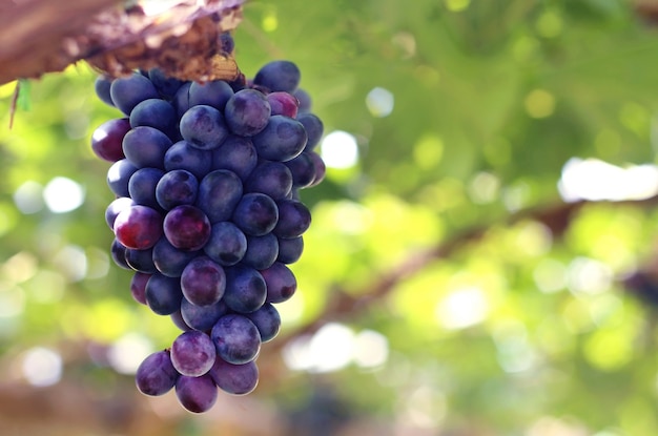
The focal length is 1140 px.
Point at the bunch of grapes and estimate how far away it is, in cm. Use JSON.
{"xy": [208, 215], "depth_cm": 56.5}
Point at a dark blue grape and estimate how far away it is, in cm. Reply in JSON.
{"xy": [281, 139], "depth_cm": 57.2}
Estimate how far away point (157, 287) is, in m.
0.572
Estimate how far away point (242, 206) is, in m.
0.565
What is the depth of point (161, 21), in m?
0.549
